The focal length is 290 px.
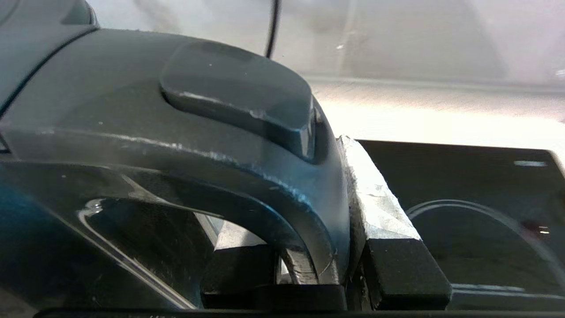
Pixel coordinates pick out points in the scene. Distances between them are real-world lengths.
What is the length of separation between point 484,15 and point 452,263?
0.885ft

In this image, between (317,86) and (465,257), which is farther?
(317,86)

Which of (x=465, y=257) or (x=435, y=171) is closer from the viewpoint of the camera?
(x=465, y=257)

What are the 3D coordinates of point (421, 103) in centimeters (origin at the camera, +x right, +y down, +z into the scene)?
(19.2, -8.3, 40.0)

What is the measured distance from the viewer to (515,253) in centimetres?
30.3

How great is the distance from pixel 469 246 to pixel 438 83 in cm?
21.5

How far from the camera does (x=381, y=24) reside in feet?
1.062

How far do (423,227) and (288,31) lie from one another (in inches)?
10.59

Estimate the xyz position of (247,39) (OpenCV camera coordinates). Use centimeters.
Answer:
(-4.3, -14.7, 34.2)

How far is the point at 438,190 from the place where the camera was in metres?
0.340

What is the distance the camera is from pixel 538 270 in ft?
0.965

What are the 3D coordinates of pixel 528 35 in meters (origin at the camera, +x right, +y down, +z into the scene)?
(0.281, -0.146, 0.328)

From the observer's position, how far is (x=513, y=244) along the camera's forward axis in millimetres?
307

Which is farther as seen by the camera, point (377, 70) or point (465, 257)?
point (377, 70)

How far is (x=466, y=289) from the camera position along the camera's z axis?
282 mm

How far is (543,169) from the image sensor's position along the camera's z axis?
358 mm

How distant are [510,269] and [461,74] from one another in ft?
0.791

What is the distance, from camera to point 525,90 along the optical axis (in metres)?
0.395

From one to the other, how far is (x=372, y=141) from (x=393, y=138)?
0.105 feet

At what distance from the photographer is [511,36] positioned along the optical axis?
1.083 feet
